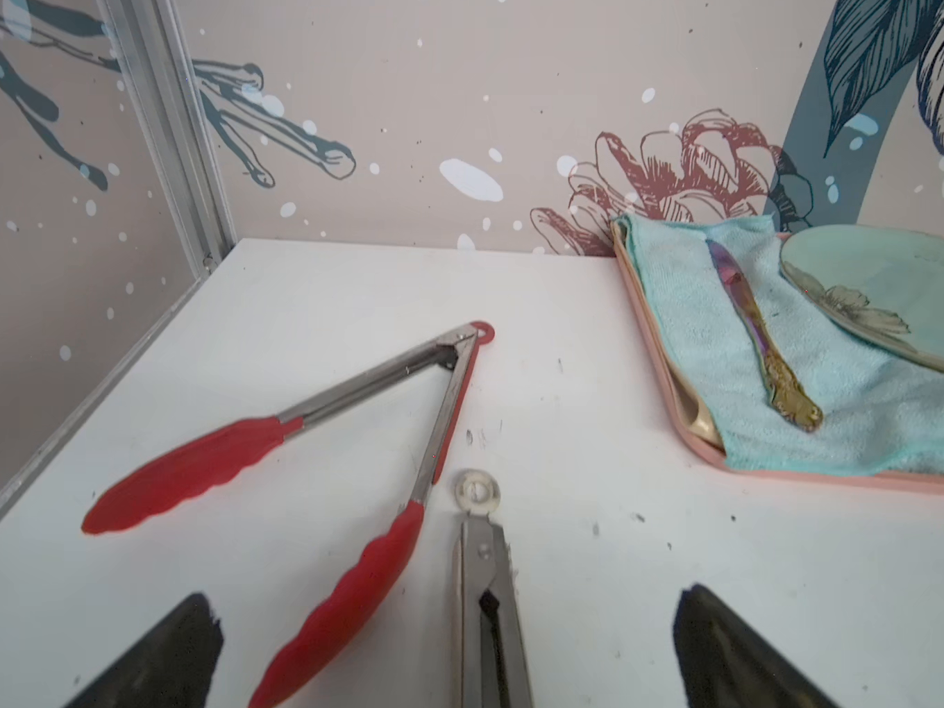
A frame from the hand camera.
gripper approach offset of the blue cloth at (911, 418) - 13.8 centimeters
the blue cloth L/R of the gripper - right
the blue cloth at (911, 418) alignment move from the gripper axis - right 24.5 centimeters, down 5.2 centimeters
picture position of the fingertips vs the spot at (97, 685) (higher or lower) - higher
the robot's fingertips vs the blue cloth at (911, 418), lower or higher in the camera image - lower
